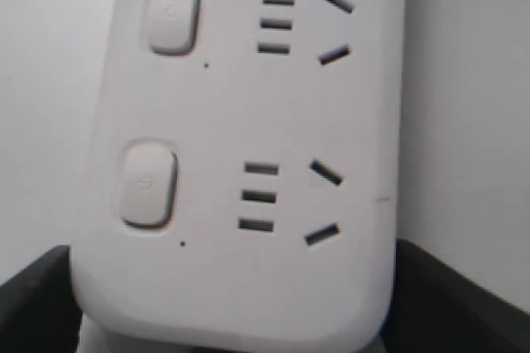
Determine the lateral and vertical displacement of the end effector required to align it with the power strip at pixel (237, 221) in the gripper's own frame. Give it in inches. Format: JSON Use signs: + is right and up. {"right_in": 0.0, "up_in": 0.9}
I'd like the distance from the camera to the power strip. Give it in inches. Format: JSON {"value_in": 4.3}
